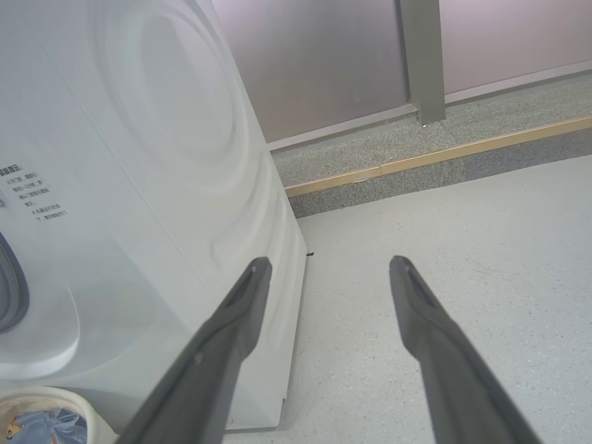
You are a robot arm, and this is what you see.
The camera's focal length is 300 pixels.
Query: Does the grey seal at <12, 289> lie farther from the camera than the washing machine at <123, 185>?
Result: Yep
Query: Depth of the surface at <211, 123> from the viewer? Measure in cm. Number only.
Result: 44.6
Query: How far into the scene is the surface at <67, 291>, counting from the camera? Measure in cm. Number only.
Result: 30.9
Query: Need depth of the surface at <189, 270> from the camera. Measure in cm. Number only.
Result: 34.3
Query: Need to know how much deeper the surface at <317, 172> is than the surface at <354, 266>. Measure in cm. Number only.
Result: 25.3
Query: From this vantage point, how far off is the surface at <282, 428>? Measure in cm. Number only.
Result: 47.9
